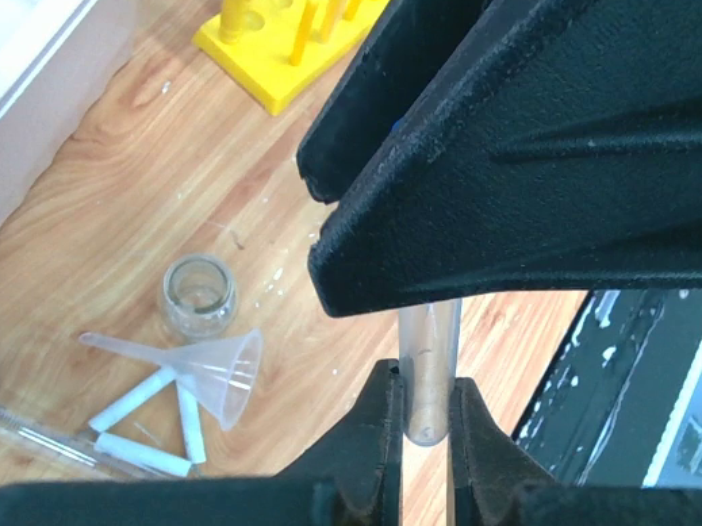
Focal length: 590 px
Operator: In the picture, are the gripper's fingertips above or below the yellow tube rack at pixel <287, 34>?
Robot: The gripper's fingertips appear below the yellow tube rack at pixel <287, 34> in the picture.
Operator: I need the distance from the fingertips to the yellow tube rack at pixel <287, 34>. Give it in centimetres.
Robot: Looks like 37.5 centimeters.
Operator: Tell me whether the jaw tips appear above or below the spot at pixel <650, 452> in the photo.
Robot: In the photo, the jaw tips are above the spot at pixel <650, 452>.
